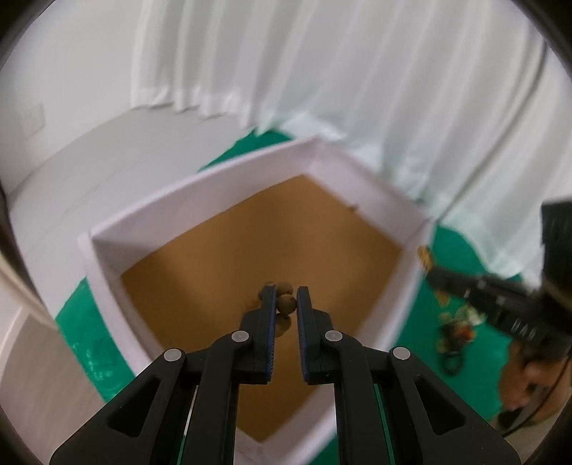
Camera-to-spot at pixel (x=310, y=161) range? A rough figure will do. 46 cm
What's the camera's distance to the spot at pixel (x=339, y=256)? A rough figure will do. 37 cm
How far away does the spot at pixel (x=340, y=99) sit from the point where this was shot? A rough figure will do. 49 cm
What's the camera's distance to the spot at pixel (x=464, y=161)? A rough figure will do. 40 cm
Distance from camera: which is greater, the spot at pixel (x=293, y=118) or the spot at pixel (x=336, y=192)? the spot at pixel (x=293, y=118)
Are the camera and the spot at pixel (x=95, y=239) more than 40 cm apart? no
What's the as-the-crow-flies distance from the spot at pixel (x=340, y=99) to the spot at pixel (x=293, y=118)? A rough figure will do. 16 cm
